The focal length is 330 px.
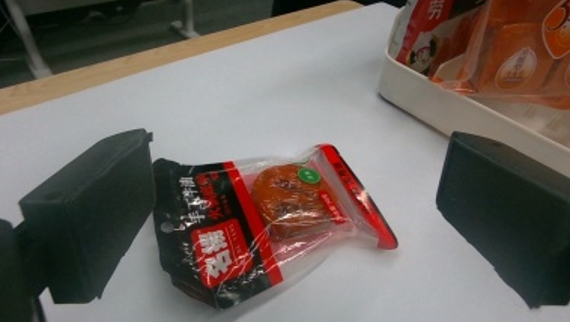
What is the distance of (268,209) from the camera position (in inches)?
8.61

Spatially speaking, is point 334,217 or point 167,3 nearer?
point 334,217

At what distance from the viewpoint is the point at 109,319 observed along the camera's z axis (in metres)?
0.17

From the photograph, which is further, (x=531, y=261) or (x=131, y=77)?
(x=131, y=77)

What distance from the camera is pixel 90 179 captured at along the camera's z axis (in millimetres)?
65

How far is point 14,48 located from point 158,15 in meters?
0.80

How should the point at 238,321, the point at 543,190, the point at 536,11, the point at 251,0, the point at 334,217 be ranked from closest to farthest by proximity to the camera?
the point at 543,190, the point at 238,321, the point at 334,217, the point at 536,11, the point at 251,0

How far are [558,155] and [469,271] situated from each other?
0.406ft

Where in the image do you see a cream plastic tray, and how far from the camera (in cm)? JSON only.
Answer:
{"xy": [444, 107], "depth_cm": 31.8}

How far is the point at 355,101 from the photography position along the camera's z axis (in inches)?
14.43

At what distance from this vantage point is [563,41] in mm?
281

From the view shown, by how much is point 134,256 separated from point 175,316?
0.05 meters

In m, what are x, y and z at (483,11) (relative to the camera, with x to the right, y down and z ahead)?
(0.172, -0.130, 0.287)

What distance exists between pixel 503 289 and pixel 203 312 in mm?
199

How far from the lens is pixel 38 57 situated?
1.37 metres

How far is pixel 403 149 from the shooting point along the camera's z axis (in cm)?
31.7

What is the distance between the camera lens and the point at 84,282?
0.06 m

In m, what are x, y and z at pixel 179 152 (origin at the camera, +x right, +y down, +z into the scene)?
(-0.090, -0.007, 0.275)
